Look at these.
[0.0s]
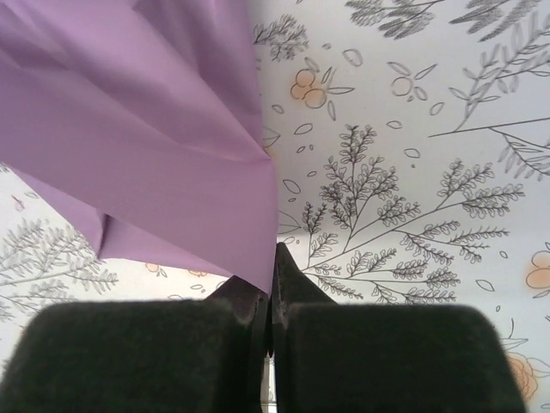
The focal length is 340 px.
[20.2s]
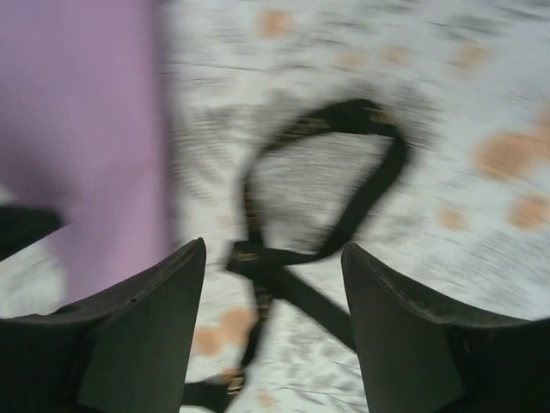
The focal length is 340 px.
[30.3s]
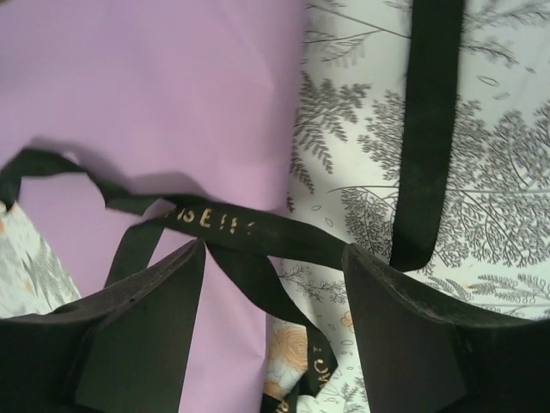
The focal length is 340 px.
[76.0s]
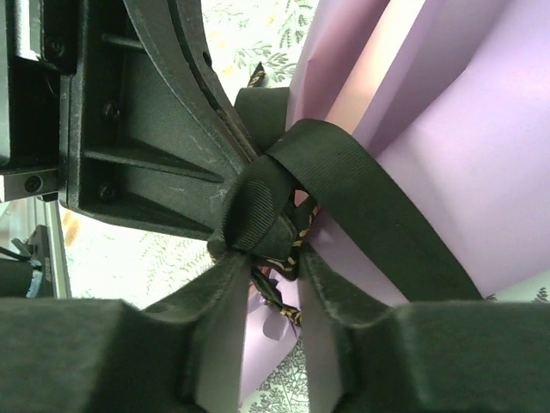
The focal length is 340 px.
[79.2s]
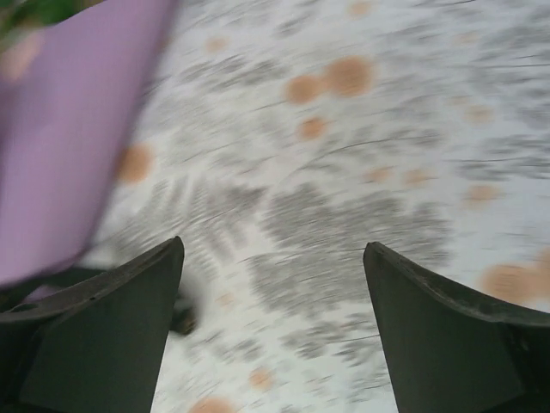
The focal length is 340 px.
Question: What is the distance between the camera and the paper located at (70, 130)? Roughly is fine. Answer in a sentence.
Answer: Its depth is about 29 cm.

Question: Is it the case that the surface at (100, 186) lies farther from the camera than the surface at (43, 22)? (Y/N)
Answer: N

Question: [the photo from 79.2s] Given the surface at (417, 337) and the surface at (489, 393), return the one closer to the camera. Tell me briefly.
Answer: the surface at (489, 393)

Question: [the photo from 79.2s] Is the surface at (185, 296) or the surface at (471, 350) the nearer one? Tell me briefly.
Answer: Looks like the surface at (471, 350).

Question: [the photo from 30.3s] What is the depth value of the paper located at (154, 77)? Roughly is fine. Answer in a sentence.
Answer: It's about 20 cm away.

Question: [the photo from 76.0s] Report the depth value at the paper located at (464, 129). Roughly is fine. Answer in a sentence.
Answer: It's roughly 12 cm from the lens.

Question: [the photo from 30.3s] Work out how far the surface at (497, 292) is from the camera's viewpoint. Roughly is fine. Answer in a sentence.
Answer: It's roughly 18 cm from the lens.

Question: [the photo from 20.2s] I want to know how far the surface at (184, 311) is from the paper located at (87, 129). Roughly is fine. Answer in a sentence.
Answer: That's roughly 29 cm.

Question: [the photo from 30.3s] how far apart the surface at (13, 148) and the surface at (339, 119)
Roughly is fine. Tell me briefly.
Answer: Close to 26 cm.

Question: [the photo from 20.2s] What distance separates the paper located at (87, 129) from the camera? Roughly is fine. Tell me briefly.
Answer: Looks like 33 cm.

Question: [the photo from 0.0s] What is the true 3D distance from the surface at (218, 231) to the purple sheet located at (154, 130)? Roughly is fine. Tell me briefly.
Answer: Best guess: 6 cm.

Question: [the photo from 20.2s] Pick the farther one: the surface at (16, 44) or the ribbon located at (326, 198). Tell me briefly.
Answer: Looks like the surface at (16, 44).

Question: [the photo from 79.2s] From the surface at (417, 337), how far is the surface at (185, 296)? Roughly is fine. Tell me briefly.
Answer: Just about 23 cm.

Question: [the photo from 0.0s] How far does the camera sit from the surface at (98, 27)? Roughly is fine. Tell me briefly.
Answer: 15 cm.

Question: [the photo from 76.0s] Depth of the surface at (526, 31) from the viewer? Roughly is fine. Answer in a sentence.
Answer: The surface at (526, 31) sits about 12 cm away.

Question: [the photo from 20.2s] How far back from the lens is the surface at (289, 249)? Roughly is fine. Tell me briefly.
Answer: Depth: 27 cm.

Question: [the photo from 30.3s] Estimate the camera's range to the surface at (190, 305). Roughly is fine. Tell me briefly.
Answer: 13 cm or so.

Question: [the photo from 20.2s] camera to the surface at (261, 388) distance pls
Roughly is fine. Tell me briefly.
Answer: Around 30 cm.

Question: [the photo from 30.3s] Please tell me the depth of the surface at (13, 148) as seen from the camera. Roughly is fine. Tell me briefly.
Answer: Depth: 27 cm.

